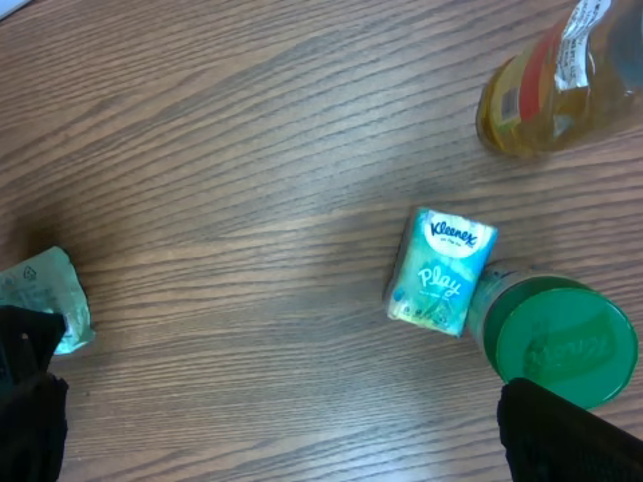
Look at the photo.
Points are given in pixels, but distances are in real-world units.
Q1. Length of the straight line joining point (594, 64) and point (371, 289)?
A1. About 7.5in

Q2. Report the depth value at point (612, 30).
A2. About 5.9in

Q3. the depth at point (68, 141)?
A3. About 12.6in

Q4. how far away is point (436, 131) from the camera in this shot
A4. About 11.5in

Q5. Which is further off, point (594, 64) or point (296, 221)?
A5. Point (296, 221)

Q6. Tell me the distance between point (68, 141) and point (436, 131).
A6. About 10.7in

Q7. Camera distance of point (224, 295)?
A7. About 12.7in

